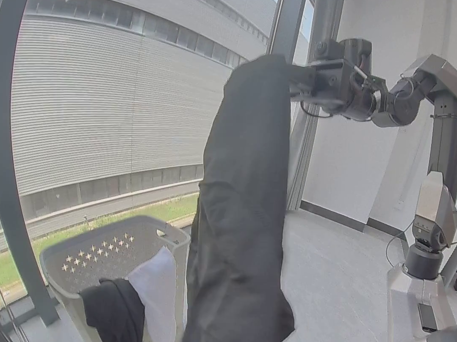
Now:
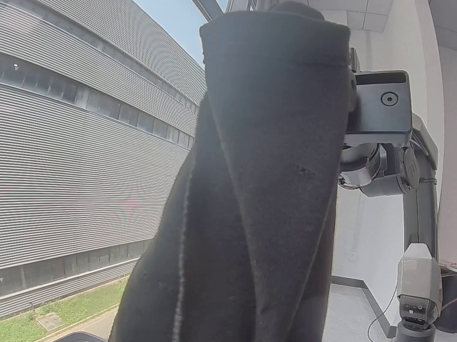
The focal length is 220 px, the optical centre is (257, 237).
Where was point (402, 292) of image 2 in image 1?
[415, 214]
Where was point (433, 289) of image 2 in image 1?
[441, 216]
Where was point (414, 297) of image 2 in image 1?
[423, 218]
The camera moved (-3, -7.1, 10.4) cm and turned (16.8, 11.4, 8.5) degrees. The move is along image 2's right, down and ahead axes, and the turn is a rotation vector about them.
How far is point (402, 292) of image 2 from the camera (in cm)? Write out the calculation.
Same point in image 1: (415, 214)
Lens distortion: too large to triangulate
Depth by eye ≈ 37.1 cm
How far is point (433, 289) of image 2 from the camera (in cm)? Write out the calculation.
Same point in image 1: (441, 216)
Lens distortion: too large to triangulate
Depth by eye ≈ 33.5 cm
